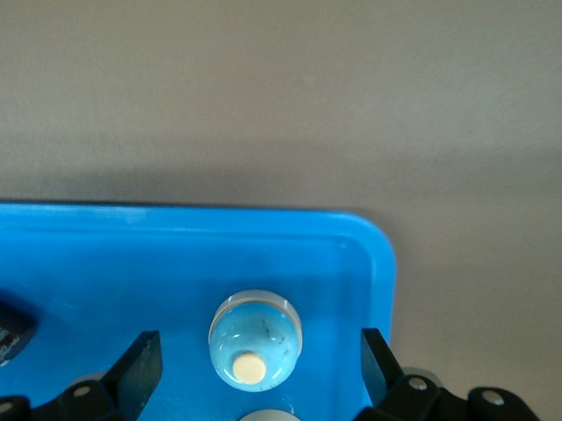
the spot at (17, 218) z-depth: 7.9in
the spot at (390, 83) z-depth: 8.6in
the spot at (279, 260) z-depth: 9.2in
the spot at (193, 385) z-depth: 9.9in
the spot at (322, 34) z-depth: 8.4in
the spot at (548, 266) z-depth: 9.3in
